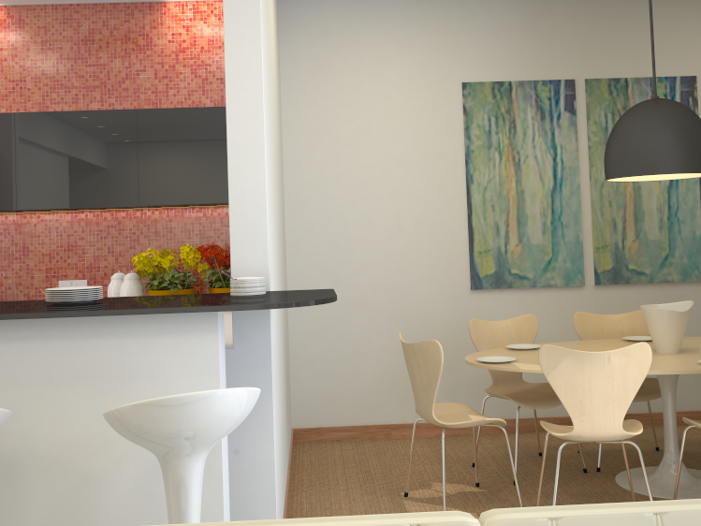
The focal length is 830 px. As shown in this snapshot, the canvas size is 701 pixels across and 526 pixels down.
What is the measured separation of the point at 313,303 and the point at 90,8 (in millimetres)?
3979

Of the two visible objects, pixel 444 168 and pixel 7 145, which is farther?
pixel 444 168

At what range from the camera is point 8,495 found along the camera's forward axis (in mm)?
2803

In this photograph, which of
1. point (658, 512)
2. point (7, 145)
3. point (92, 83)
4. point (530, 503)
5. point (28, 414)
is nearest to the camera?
point (658, 512)

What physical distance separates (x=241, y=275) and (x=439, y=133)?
2.92m

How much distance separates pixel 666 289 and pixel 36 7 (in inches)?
196

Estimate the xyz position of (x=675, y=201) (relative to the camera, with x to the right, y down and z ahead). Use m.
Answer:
(2.36, -0.45, 6.04)

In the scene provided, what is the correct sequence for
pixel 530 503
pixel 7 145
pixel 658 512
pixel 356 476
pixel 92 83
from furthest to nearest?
pixel 92 83, pixel 7 145, pixel 356 476, pixel 530 503, pixel 658 512

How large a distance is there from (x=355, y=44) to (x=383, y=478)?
300 centimetres

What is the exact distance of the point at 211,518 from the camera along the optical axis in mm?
2839

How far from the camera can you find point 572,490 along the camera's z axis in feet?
15.3

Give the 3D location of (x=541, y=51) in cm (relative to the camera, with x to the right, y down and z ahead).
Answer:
(140, -154, 599)

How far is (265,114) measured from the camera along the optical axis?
11.6 ft

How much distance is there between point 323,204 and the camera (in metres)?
5.94

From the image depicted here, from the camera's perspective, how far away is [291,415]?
596 centimetres

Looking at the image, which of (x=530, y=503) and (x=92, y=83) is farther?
(x=92, y=83)

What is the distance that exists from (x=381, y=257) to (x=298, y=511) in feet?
6.81

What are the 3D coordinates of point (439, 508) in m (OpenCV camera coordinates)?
(0.46, 1.28, 4.44)

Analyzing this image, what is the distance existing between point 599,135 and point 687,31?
1030 mm

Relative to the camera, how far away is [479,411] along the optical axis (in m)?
6.03

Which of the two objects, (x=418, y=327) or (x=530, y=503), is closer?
(x=530, y=503)

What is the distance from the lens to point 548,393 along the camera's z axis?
200 inches

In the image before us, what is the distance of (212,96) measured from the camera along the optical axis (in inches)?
232
